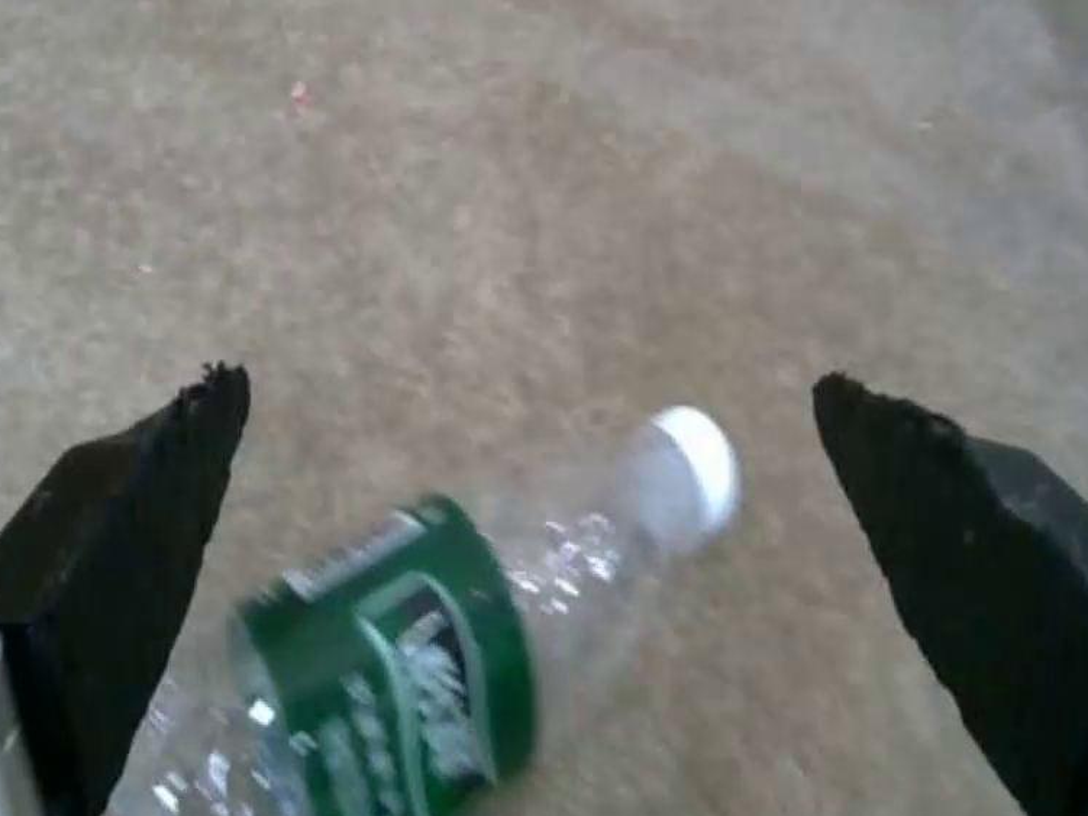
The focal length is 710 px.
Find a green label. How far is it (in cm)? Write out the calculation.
Position in the image: (391, 650)
Edge pixels: (286, 722), (523, 635)
Size in pixels = √((523 - 286)² + (722 - 635)²) = 252 px
Physical size ≈ 5.3 cm
Distance = focal length · physical size / size in pixels = 710 · 5.3 / 252 = 14.9 cm
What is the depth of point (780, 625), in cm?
23.4
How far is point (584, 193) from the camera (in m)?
0.327
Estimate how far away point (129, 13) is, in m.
0.350
